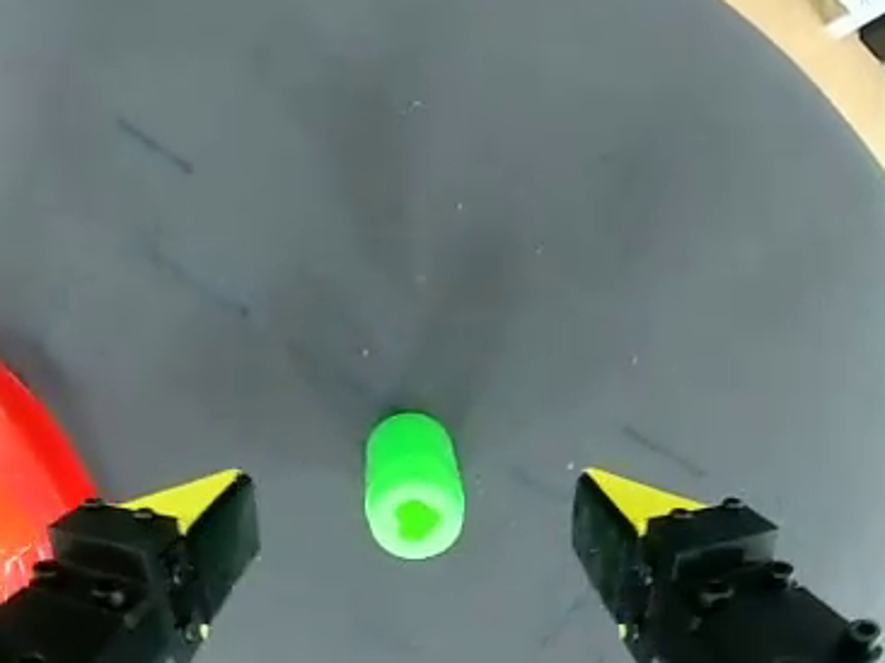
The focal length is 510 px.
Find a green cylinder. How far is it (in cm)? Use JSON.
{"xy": [412, 506], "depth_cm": 11.2}
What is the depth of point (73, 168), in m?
0.154
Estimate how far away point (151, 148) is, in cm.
15.6
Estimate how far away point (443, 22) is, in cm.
16.1
